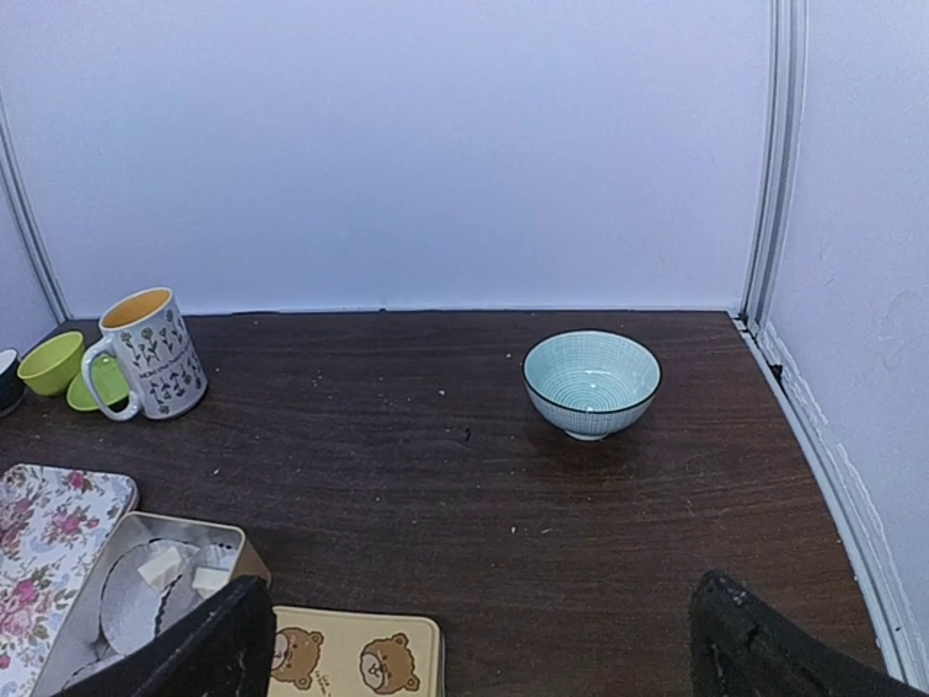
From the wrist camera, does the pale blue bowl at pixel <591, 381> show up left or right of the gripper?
Easy: right.

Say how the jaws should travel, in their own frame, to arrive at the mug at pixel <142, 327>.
Shift 316 mm left, 57 mm down and 309 mm forward.

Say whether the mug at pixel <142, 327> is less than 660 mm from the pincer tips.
yes

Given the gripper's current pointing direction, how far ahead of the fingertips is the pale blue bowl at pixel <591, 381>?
Estimated 311 mm.

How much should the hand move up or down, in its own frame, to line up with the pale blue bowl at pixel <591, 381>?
Move the gripper 110 mm down.

